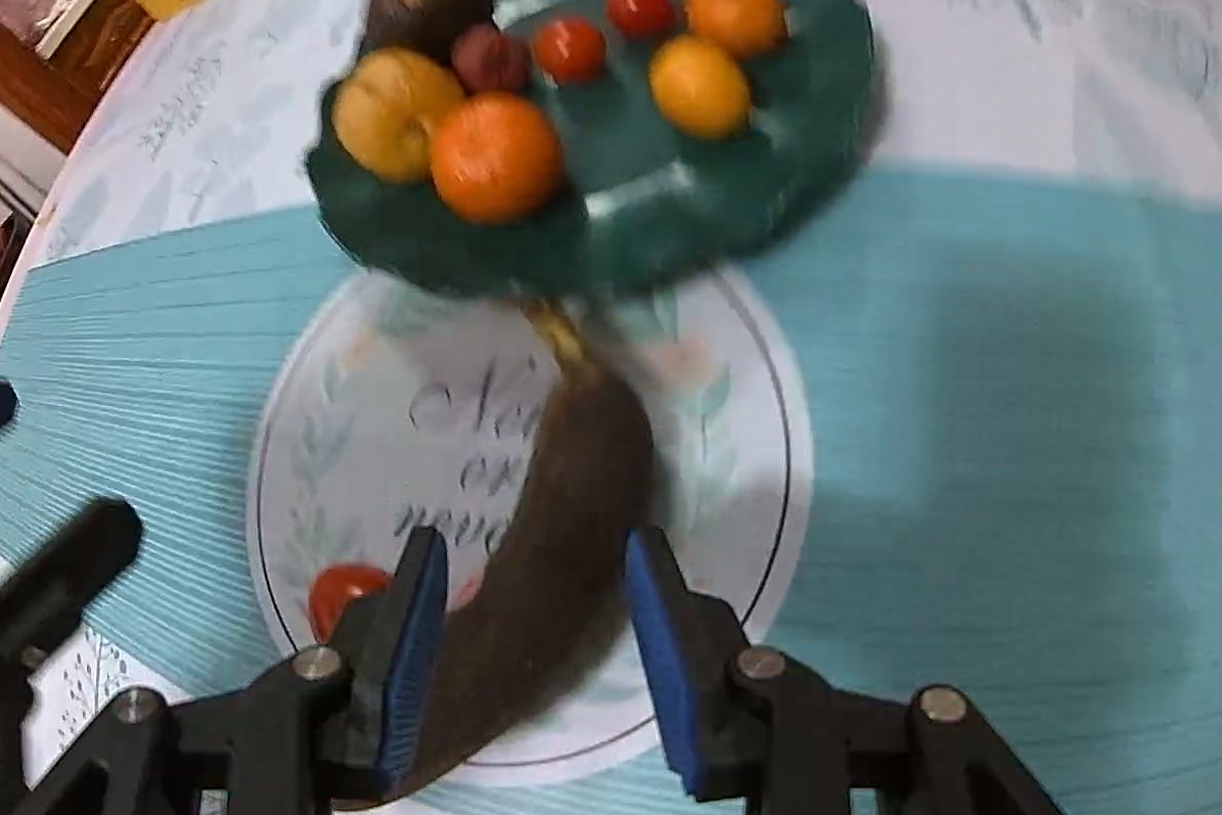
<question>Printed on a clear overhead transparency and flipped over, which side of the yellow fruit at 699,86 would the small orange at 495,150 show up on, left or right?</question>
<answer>right</answer>
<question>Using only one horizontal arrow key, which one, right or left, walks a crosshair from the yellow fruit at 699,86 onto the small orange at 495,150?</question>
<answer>left</answer>
